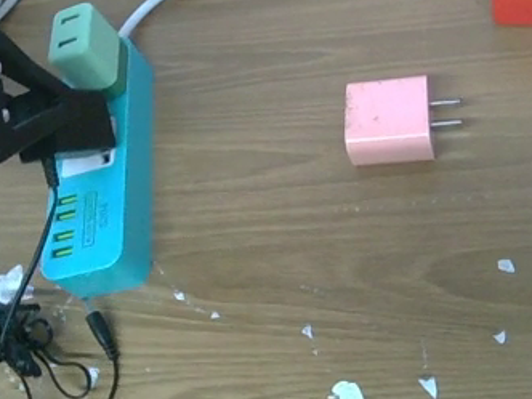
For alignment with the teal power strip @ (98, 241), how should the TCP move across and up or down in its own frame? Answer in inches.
Go 3.5in left and 5.1in down.

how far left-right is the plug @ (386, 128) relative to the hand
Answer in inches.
Just about 2.3in right.

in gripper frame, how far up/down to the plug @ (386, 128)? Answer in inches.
Go 2.7in down.

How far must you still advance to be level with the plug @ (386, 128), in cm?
About 20.4cm along the axis.

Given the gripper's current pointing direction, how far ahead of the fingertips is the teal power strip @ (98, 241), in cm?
It's 19.5cm.

